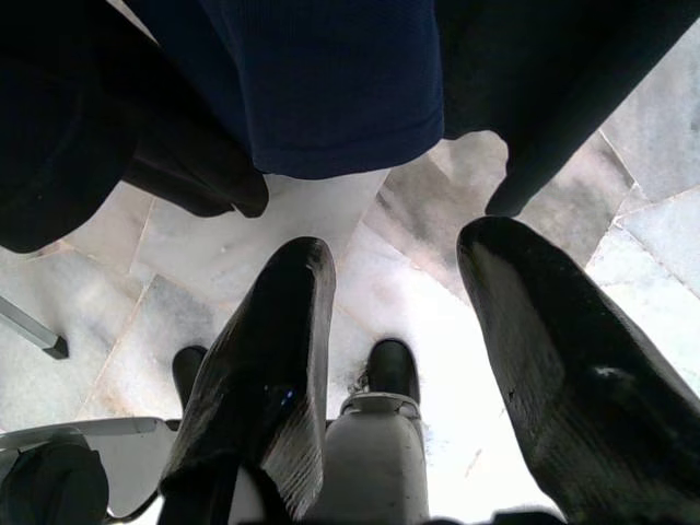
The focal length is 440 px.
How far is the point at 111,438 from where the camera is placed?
1.178ft

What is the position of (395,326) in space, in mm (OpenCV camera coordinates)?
(68, 100, 651)

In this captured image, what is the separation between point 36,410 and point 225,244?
40.0cm

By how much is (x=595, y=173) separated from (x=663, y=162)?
9.9cm

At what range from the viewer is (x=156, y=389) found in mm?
680

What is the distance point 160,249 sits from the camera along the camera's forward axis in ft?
2.292

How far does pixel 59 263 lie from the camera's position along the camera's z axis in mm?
714

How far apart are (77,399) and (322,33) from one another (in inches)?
30.00

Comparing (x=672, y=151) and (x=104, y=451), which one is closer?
(x=104, y=451)

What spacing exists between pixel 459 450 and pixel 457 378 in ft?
0.331

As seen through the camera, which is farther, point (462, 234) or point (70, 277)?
point (70, 277)

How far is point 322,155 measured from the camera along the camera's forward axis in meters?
0.159

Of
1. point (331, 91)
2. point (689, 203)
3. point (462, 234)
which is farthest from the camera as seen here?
point (689, 203)

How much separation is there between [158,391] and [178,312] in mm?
125

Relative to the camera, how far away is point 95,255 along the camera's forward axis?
27.89 inches

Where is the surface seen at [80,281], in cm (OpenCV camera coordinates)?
(-43.2, 3.7, 70.7)

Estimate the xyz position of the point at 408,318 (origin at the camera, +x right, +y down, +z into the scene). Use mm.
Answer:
(88, 89, 651)

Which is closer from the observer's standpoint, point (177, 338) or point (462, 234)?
point (462, 234)

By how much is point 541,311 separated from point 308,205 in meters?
0.631

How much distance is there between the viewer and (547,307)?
65 millimetres

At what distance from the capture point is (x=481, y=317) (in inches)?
3.65

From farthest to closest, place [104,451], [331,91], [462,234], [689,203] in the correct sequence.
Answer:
1. [689,203]
2. [104,451]
3. [331,91]
4. [462,234]

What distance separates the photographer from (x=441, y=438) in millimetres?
634
